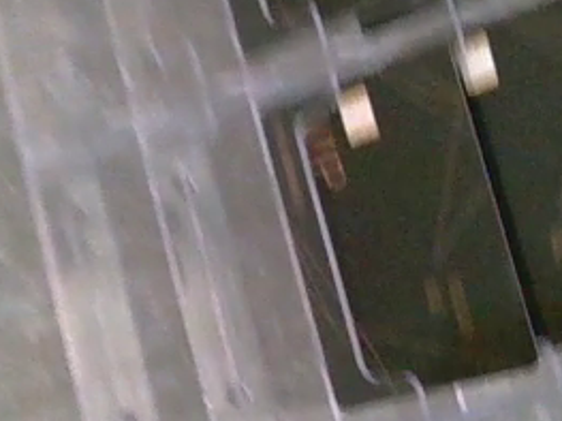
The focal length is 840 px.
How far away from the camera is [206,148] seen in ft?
0.791

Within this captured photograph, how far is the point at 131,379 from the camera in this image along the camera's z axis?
24.2 centimetres

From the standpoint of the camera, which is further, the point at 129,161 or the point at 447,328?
the point at 129,161

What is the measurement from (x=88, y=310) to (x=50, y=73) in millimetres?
73

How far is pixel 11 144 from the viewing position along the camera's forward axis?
0.242 meters

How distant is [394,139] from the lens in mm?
220

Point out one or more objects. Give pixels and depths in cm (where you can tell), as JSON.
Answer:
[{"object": "credit cards", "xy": [417, 236], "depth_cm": 21.5}, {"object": "clear ridged plastic rack", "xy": [129, 246]}]

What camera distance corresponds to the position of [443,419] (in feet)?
1.001

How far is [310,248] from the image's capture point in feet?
0.742

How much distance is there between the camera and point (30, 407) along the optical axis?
0.732ft

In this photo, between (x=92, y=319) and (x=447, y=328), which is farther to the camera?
(x=92, y=319)

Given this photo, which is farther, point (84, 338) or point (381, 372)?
point (84, 338)

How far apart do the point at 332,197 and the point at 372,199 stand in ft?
0.037

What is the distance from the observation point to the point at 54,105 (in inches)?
9.94

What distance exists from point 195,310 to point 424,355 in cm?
6.8

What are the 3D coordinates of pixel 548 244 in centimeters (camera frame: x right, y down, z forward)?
(6.6, 0.9, 20.8)

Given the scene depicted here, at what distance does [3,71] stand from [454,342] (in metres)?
0.149

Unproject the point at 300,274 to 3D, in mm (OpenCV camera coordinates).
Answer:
(5, 18, 227)
